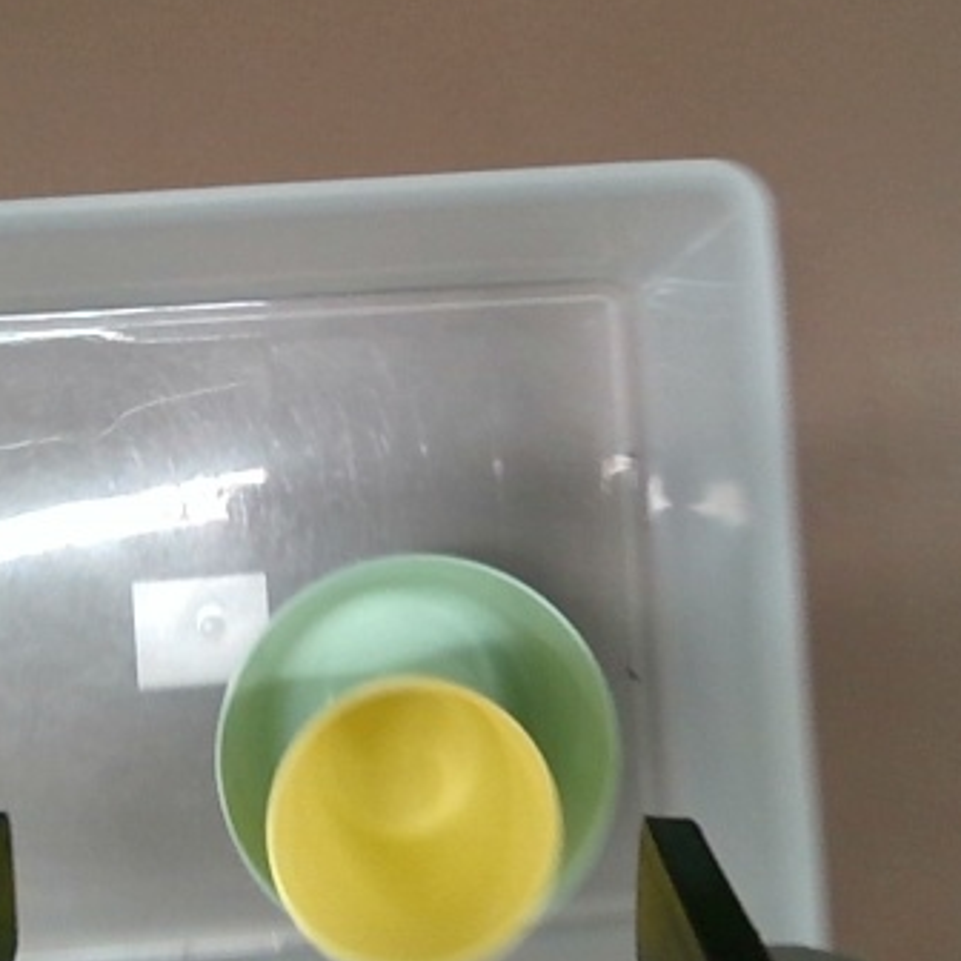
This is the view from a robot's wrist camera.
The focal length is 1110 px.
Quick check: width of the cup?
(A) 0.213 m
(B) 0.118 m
(B)
